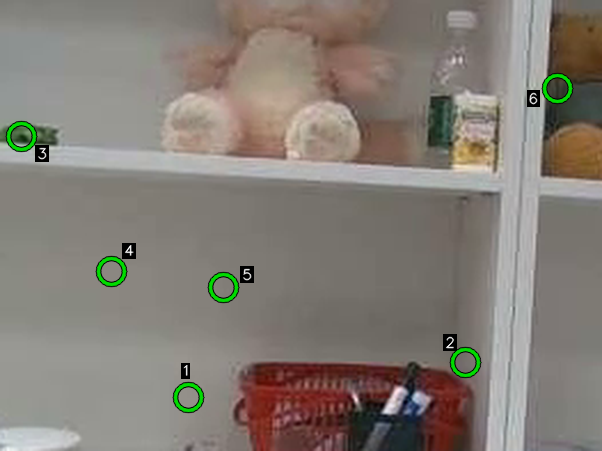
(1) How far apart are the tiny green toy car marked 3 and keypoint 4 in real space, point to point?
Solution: Approx. 23.5 cm
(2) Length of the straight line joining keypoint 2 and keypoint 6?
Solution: Approx. 33.5 cm
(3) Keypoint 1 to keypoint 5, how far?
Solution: Approx. 14.2 cm
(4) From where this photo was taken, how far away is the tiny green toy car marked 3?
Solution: Approx. 93.4 cm
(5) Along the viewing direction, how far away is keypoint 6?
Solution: Approx. 102.1 cm
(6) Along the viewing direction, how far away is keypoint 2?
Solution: Approx. 101.9 cm
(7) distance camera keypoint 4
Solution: Approx. 111.5 cm
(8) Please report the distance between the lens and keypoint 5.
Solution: Approx. 111.4 cm
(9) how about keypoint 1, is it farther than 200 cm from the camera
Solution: Nope
